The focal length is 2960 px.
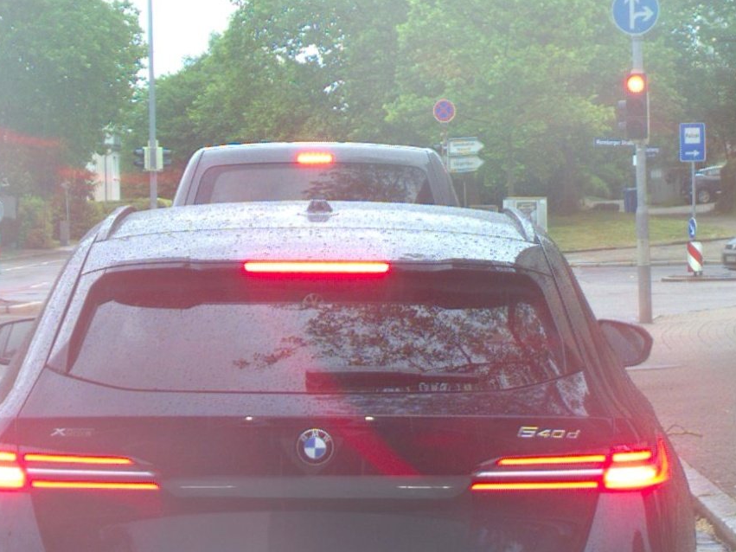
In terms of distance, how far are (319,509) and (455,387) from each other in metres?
0.41

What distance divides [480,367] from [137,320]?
2.55 feet

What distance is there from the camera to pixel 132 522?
661 centimetres

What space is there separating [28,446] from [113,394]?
0.73ft

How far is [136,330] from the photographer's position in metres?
6.73

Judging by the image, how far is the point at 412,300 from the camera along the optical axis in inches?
260

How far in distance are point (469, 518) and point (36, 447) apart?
0.98 meters

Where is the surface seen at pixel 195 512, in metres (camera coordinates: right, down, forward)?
(-0.38, 0.52, 6.61)

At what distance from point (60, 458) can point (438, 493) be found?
0.86 metres

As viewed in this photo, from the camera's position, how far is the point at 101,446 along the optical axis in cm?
670

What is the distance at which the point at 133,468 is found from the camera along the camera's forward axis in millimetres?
6652

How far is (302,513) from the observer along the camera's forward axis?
663cm

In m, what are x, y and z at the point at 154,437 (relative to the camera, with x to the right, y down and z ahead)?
(-0.48, 0.36, 6.62)

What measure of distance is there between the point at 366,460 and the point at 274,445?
0.21 meters

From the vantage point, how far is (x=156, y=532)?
664 cm

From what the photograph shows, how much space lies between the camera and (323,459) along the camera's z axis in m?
6.59

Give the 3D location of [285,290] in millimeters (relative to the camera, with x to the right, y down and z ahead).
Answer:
(-188, 32, 6751)

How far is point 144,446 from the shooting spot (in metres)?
6.68
